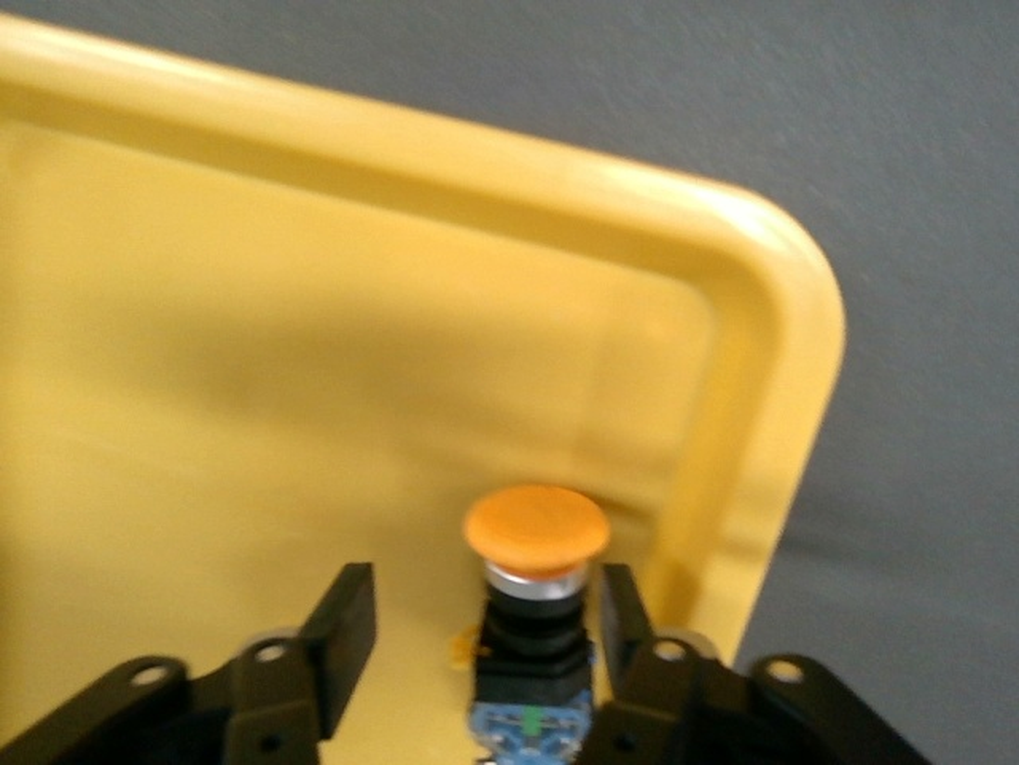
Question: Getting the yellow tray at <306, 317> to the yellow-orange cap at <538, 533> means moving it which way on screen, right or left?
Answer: right

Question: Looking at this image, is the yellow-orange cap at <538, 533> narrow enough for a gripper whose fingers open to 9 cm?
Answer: yes

